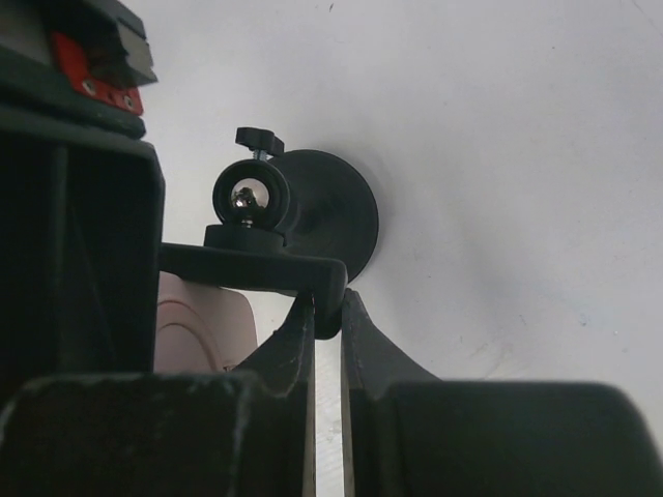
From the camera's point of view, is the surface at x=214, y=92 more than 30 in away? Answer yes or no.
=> no
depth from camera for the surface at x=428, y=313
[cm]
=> 29.7 cm
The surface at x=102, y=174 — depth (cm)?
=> 6.7 cm
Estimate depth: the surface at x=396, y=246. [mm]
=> 309 mm
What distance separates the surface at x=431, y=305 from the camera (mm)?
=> 297 mm
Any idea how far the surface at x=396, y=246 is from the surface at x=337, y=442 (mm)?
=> 155 mm
